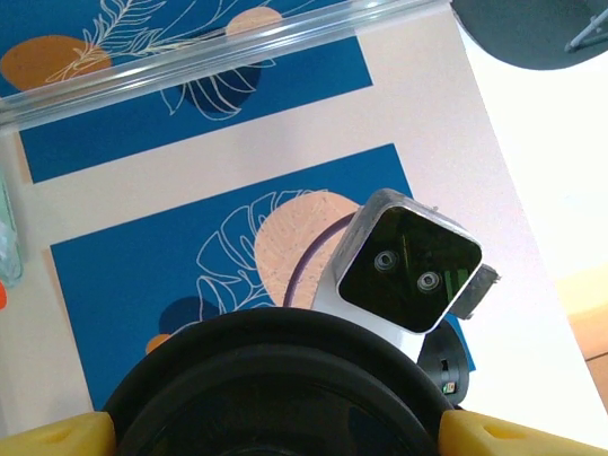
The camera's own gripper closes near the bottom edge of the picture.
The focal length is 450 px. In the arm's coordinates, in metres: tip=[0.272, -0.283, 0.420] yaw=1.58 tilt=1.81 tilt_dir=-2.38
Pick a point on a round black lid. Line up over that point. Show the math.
Round black lid: pixel (280, 439)
Going straight down, the gripper lands at: (276, 435)
Error right in the image ~ 0.001 m
Error up in the image ~ -0.007 m
Image right, in the arm's axes = (cos(yaw), sin(yaw)) = (cos(1.58), sin(1.58)) = (-0.009, 1.000)
Image up, in the arm's axes = (-sin(yaw), cos(yaw)) = (-1.000, -0.009)
Move = error right * image right + error up * image up = 0.001 * (-0.009, 1.000) + (-0.007) * (-1.000, -0.009) = (0.007, 0.001) m
New position = tip + move = (0.272, -0.283) + (0.007, 0.001) = (0.279, -0.282) m
Length of the move = sqrt(0.007**2 + 0.001**2) = 0.007 m
Lined up already (within 0.02 m)? 0.007 < 0.02, so yes
